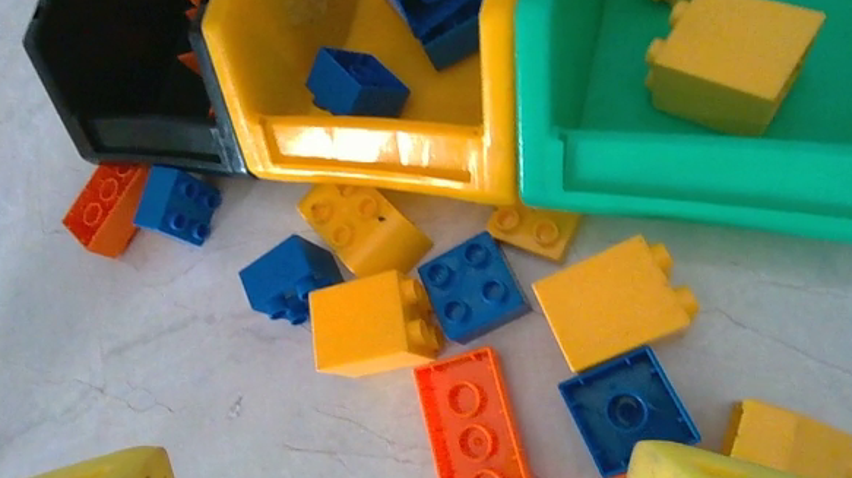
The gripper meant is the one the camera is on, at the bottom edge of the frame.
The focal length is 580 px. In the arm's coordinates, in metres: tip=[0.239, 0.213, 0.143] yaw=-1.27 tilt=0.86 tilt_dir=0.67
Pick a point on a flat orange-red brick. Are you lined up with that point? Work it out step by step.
Flat orange-red brick: pixel (478, 443)
Where the gripper would land if lowered vertically: (538, 460)
Gap right in the image: about -0.019 m
Gap up in the image: about 0.006 m
Image right, in the arm's axes = (cos(yaw), sin(yaw)) = (cos(-1.27), sin(-1.27)) = (0.296, -0.955)
Image up, in the arm's axes = (-sin(yaw), cos(yaw)) = (0.955, 0.296)
Move = gap right * image right + gap up * image up = -0.019 * (0.296, -0.955) + 0.006 * (0.955, 0.296) = (0.000, 0.020) m
Target = tip + move = (0.239, 0.213) + (0.000, 0.020) = (0.239, 0.233) m
Distance to move = sqrt(0.000^2 + 0.020^2) = 0.02000 m
Lined up (within 0.02 m)? 0.02000 >= 0.02, so no
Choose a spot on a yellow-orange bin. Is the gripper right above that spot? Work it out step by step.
Yellow-orange bin: pixel (367, 139)
Where the gripper would land if lowered vertically: (538, 460)
Gap right in the image: about -0.045 m
Gap up in the image: about 0.117 m
Image right, in the arm's axes = (cos(yaw), sin(yaw)) = (cos(-1.27), sin(-1.27)) = (0.296, -0.955)
Image up, in the arm's axes = (-sin(yaw), cos(yaw)) = (0.955, 0.296)
Move = gap right * image right + gap up * image up = -0.045 * (0.296, -0.955) + 0.117 * (0.955, 0.296) = (0.098, 0.078) m
Target = tip + move = (0.239, 0.213) + (0.098, 0.078) = (0.337, 0.291) m
Distance to move = sqrt(0.098^2 + 0.078^2) = 0.125 m
Lined up (within 0.02 m)? 0.125 >= 0.02, so no
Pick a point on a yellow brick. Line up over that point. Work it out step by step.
Yellow brick: pixel (367, 322)
Where the gripper would land if lowered vertically: (538, 460)
Gap right in the image: about -0.053 m
Gap up in the image: about 0.050 m
Image right, in the arm's axes = (cos(yaw), sin(yaw)) = (cos(-1.27), sin(-1.27)) = (0.296, -0.955)
Image up, in the arm's axes = (-sin(yaw), cos(yaw)) = (0.955, 0.296)
Move = gap right * image right + gap up * image up = -0.053 * (0.296, -0.955) + 0.050 * (0.955, 0.296) = (0.032, 0.065) m
Target = tip + move = (0.239, 0.213) + (0.032, 0.065) = (0.271, 0.278) m
Distance to move = sqrt(0.032^2 + 0.065^2) = 0.072 m
Lined up before the move (within 0.02 m)? 0.072 >= 0.02, so no
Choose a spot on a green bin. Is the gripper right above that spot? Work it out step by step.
Green bin: pixel (690, 174)
Where the gripper would land if lowered vertically: (538, 460)
Gap right in the image: about 0.061 m
Gap up in the image: about 0.082 m
Image right, in the arm's axes = (cos(yaw), sin(yaw)) = (cos(-1.27), sin(-1.27)) = (0.296, -0.955)
Image up, in the arm's axes = (-sin(yaw), cos(yaw)) = (0.955, 0.296)
Move = gap right * image right + gap up * image up = 0.061 * (0.296, -0.955) + 0.082 * (0.955, 0.296) = (0.096, -0.034) m
Target = tip + move = (0.239, 0.213) + (0.096, -0.034) = (0.335, 0.179) m
Distance to move = sqrt(0.096^2 + (-0.034)^2) = 0.102 m
Lined up (within 0.02 m)? 0.102 >= 0.02, so no
